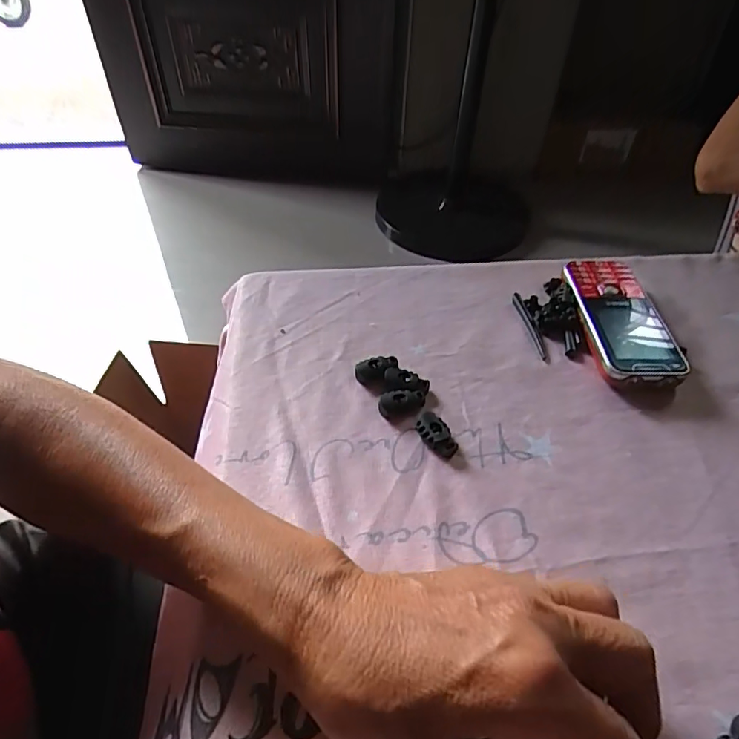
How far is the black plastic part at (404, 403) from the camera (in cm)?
32.2
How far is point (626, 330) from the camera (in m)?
0.366
